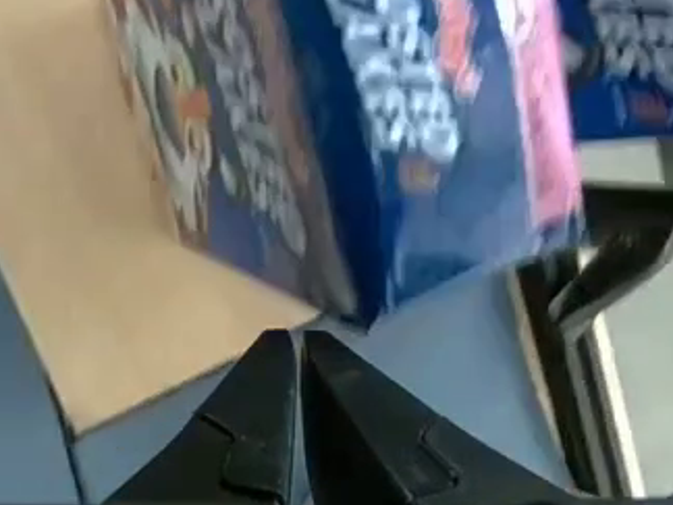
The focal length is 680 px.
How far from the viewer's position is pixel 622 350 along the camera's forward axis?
35.6 centimetres

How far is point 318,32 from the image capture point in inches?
3.34

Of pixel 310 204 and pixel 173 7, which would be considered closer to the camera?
pixel 310 204

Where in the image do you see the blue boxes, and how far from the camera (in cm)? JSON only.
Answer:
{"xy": [374, 111], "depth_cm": 8.7}

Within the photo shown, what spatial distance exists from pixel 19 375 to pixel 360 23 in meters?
0.190

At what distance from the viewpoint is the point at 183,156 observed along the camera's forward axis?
0.156 metres

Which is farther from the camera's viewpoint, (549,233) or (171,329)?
(171,329)

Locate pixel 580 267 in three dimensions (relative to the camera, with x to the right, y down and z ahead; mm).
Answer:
(106, 6, 314)

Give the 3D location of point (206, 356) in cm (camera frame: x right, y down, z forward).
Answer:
(-4.1, 3.3, 20.9)

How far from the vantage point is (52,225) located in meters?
0.183

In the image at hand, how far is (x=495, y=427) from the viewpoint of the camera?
322mm

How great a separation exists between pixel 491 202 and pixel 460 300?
21.2cm

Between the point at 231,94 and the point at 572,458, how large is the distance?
0.954ft

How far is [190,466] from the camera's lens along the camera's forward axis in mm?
63

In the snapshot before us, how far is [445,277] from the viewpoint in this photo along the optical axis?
0.096 meters

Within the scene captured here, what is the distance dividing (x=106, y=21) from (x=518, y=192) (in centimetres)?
13.5

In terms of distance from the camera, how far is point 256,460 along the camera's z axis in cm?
6.5

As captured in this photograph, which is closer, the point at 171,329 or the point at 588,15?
the point at 588,15
